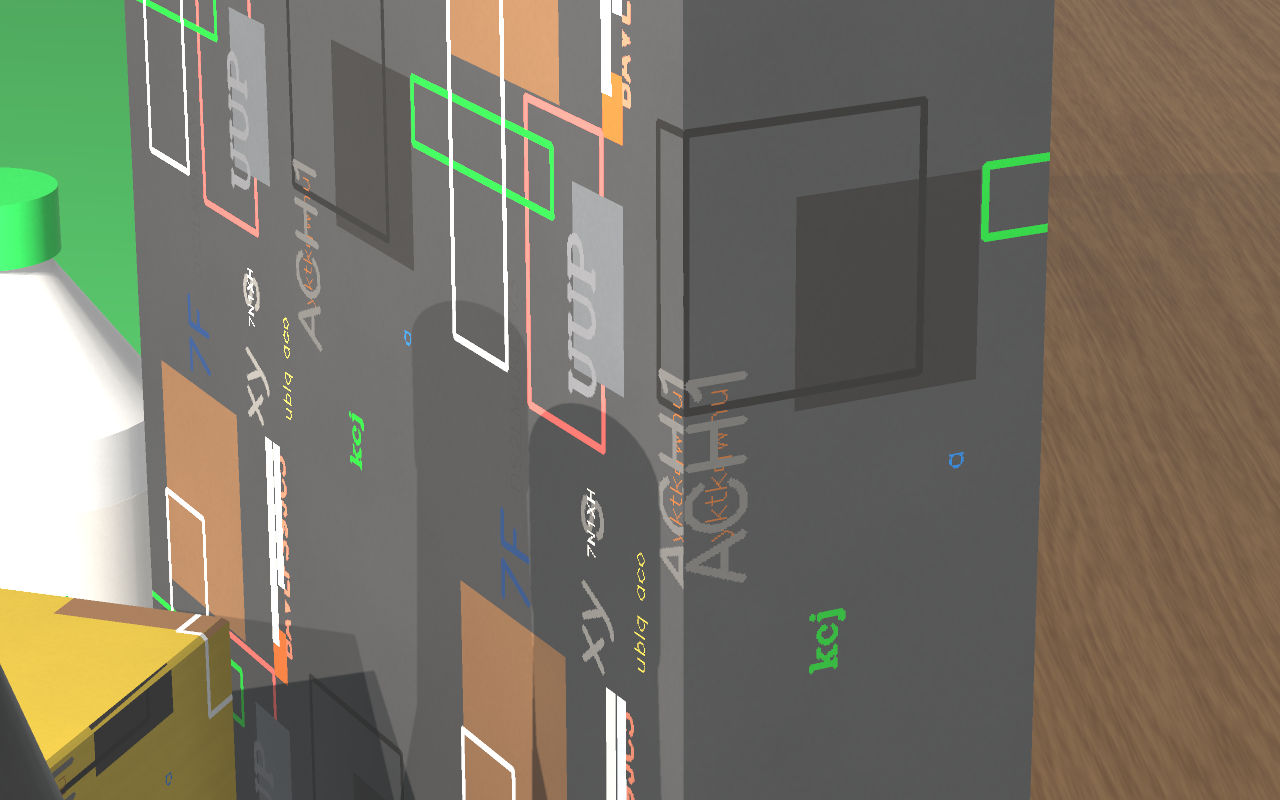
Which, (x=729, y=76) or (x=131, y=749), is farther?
(x=131, y=749)

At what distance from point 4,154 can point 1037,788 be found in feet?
4.27

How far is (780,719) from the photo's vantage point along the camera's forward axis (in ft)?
1.65

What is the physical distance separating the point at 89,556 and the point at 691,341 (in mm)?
296

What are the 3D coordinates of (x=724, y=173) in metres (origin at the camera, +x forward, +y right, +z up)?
(0.476, 0.010, 0.028)

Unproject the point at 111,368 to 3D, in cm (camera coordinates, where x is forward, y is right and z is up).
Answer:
(75.7, -10.4, 0.6)

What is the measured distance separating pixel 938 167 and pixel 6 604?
0.16 m

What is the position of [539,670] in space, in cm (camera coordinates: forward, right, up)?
(53.4, -1.4, -3.7)

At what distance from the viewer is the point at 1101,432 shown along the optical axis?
3170mm

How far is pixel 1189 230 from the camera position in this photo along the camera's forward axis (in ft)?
12.26

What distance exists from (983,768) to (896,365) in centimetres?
6.2

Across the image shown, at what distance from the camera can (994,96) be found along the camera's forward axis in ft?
1.62

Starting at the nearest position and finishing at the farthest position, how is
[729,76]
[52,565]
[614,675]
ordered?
[729,76]
[614,675]
[52,565]

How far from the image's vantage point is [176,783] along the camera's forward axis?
1.806 feet

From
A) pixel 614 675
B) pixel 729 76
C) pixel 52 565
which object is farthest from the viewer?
pixel 52 565

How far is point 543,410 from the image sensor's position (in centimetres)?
52.0

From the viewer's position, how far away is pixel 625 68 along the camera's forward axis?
1.585 ft

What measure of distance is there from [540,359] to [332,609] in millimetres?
96

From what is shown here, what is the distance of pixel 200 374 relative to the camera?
63.6 centimetres

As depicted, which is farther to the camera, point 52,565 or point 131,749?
point 52,565

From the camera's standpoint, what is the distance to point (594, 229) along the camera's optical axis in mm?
498

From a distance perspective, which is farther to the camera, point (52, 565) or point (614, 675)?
point (52, 565)

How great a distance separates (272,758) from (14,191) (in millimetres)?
167
